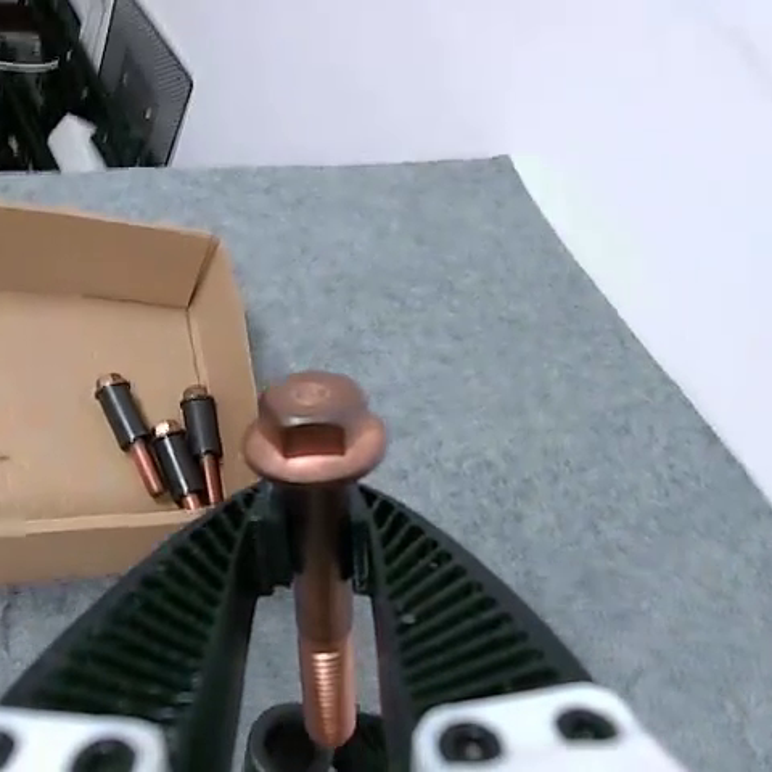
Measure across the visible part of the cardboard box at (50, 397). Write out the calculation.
Actual size: about 21.3 cm
Edge pixels: (50, 211), (50, 578)
Apparent size = 578 - 211 = 367 px
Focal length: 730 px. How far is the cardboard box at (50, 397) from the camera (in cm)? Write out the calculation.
Distance = focal length * actual size / apparent size = 730 * 21.3 / 367 = 42.4 cm
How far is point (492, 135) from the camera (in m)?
0.742
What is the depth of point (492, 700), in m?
0.079
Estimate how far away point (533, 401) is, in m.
0.582
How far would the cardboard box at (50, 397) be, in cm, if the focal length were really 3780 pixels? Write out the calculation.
Distance = focal length * actual size / apparent size = 3780 * 21.3 / 367 = 219.4 cm
